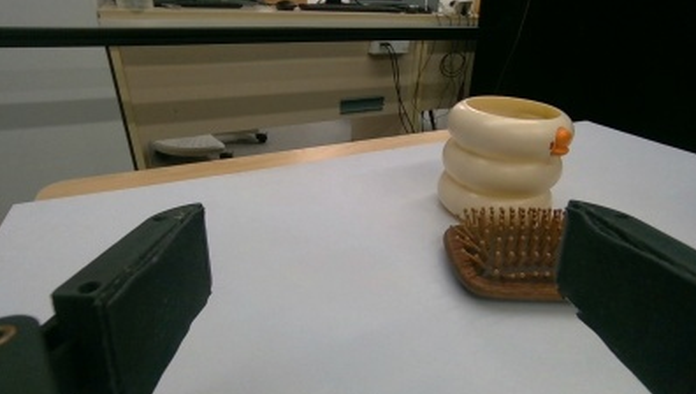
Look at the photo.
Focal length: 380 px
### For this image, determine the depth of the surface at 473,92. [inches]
It's roughly 59.5 inches from the lens.

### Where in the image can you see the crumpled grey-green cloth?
I can't find the crumpled grey-green cloth in this picture.

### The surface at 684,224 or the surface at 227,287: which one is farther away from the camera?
The surface at 684,224 is the more distant one.

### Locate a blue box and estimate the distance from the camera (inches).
There isn't a blue box in this view.

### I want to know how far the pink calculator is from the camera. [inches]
I can't spot any pink calculator.

